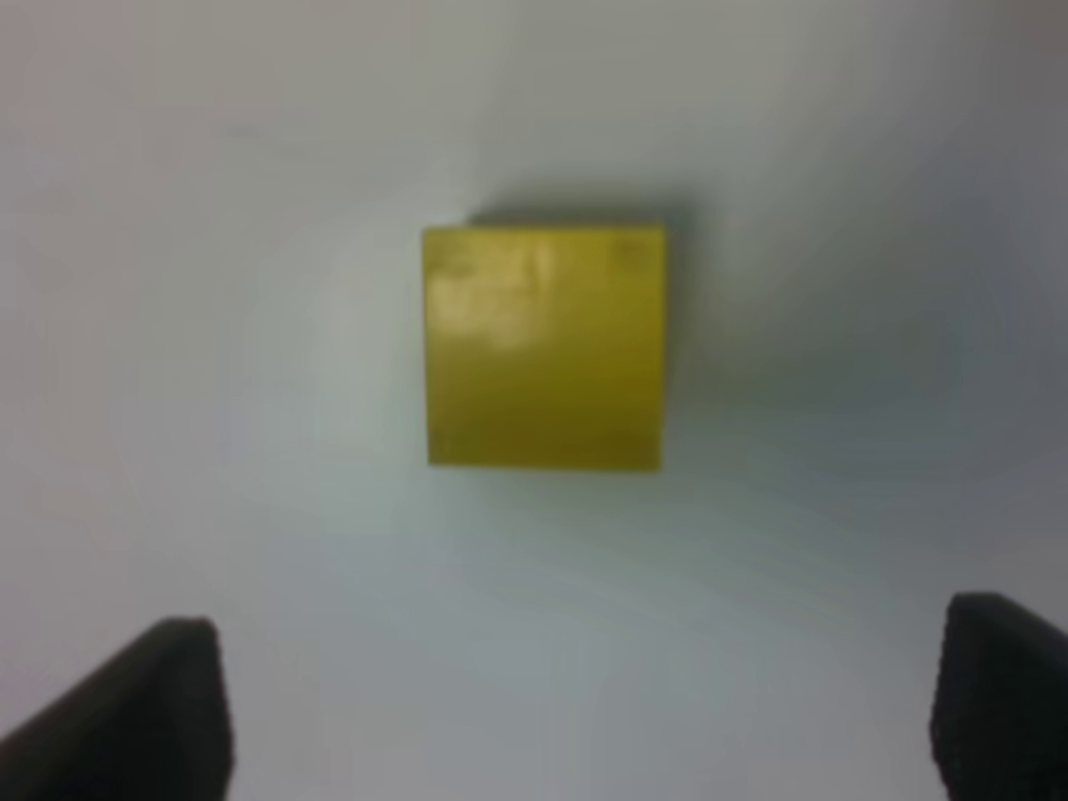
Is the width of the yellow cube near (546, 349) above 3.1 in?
No
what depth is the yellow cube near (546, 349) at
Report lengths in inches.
6.5
